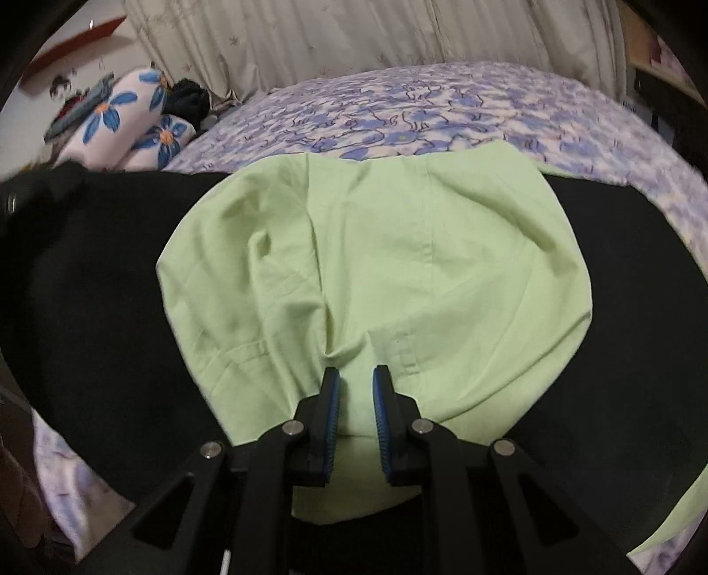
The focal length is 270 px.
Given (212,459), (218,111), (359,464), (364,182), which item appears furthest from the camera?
(218,111)

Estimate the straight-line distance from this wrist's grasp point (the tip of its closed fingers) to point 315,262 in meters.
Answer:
0.072

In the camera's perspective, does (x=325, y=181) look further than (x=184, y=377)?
Yes

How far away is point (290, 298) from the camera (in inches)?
5.49

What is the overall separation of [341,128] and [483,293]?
1.298ft

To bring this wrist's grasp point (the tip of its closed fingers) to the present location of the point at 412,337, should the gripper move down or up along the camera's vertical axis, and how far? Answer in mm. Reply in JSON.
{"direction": "up", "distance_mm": 22}

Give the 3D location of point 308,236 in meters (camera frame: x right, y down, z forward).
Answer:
(-0.030, -0.044, 0.170)

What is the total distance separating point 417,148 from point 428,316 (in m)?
0.262

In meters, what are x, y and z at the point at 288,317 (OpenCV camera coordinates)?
(-0.034, 0.007, 0.134)

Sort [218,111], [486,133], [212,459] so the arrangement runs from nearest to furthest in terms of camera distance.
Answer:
[212,459], [486,133], [218,111]

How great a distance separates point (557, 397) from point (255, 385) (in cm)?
14.1

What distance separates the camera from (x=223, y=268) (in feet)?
0.476

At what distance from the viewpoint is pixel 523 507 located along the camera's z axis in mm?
40

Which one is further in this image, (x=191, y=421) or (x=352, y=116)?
(x=352, y=116)

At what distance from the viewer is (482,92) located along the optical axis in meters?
0.396

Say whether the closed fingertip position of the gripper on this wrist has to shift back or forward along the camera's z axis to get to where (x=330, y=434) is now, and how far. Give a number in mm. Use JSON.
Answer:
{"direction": "back", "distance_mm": 52}

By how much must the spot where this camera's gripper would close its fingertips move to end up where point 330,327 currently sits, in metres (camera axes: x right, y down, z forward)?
(-0.013, -0.025, 0.008)

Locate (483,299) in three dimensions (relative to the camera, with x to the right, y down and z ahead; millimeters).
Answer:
(61, -2, 117)

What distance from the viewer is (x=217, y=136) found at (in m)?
0.623

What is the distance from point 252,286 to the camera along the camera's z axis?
0.483 ft

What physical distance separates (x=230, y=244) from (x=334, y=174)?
0.107 m

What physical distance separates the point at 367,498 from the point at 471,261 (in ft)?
0.420

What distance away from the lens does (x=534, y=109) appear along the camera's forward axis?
0.317 m

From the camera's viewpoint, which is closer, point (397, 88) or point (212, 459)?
point (212, 459)

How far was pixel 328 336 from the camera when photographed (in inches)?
5.35

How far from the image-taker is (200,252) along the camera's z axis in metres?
0.146

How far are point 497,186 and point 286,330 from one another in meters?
0.160
